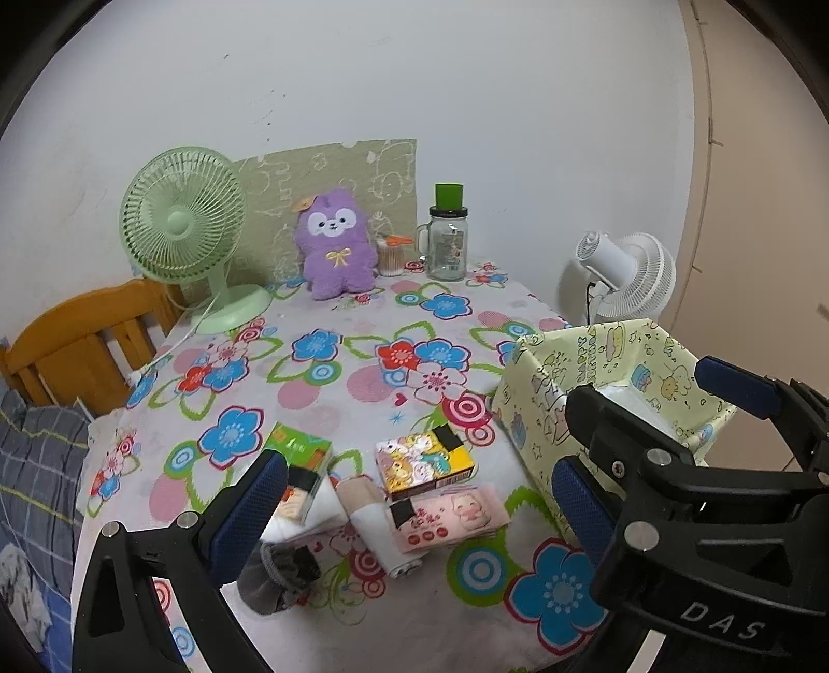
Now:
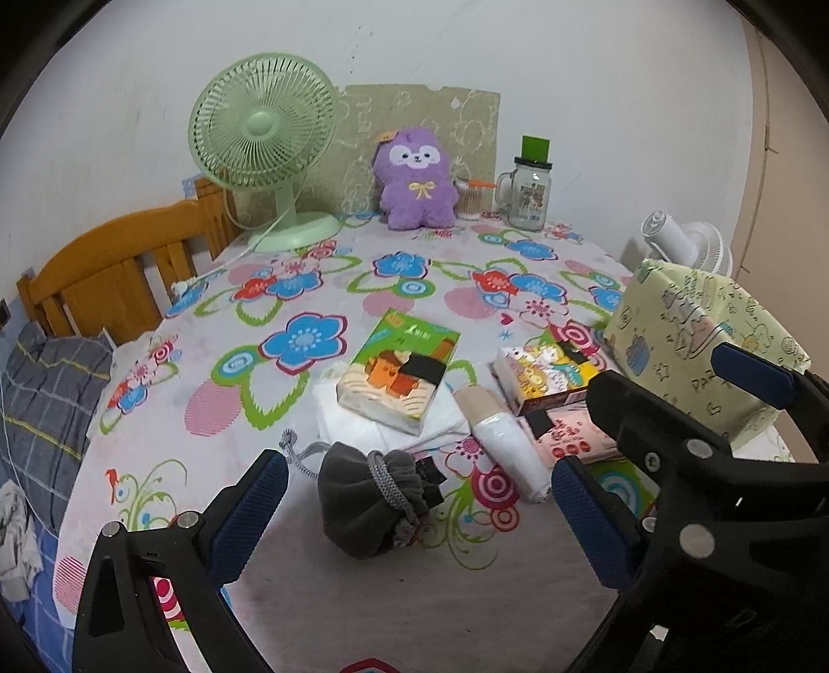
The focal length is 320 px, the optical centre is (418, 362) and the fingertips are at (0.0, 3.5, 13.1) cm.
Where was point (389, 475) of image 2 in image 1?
[272, 561]
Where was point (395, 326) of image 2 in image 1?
[278, 441]
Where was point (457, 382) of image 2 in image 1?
[344, 473]
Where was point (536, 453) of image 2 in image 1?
[394, 540]
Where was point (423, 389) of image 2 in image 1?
[297, 496]
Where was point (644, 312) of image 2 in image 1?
[519, 393]
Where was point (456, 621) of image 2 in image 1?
[336, 660]
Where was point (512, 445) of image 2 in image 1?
[374, 535]
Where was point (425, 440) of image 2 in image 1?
[310, 528]
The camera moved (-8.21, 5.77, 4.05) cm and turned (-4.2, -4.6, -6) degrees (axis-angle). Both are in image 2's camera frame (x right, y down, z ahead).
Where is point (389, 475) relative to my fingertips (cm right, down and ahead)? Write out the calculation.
In image 1: (272, 561)
Lens distortion: too large to triangulate
Estimated depth ~ 14.2 cm
Right of the camera ~ -1.4 cm
Down from the camera ~ 5.3 cm
From the fingertips = (right, down, depth) - fingertips = (-1.4, 5.3, 14.2) - (0.0, 3.5, 13.1) = (-1.4, 1.8, 1.1) cm
If I closed now, would that point be between the fingertips? no
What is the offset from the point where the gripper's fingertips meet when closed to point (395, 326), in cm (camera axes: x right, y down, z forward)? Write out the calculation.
In image 1: (278, 441)
Lens distortion: too large to triangulate
Estimated depth ~ 20.4 cm
Right of the camera = (x - centre x) * depth / focal length = (395 - 418) * 20.4 / 320 = -1.5 cm
Down from the camera = (y - centre y) * depth / focal length = (326 - 362) * 20.4 / 320 = -2.3 cm
From the fingertips = (right, down, depth) - fingertips = (-1.5, -2.3, 20.4) - (0.0, 3.5, 13.1) = (-1.5, -5.8, 7.3) cm
If I closed now, would that point be between the fingertips? no
